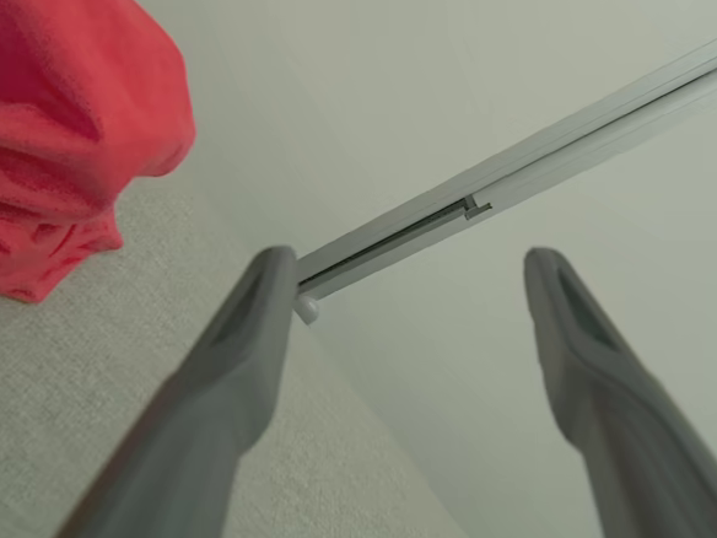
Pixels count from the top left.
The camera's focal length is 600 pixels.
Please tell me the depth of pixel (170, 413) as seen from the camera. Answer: 0.077 metres
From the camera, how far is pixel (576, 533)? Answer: 0.954 metres
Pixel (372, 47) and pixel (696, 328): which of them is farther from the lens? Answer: pixel (696, 328)
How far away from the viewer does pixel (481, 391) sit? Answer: 0.848 metres
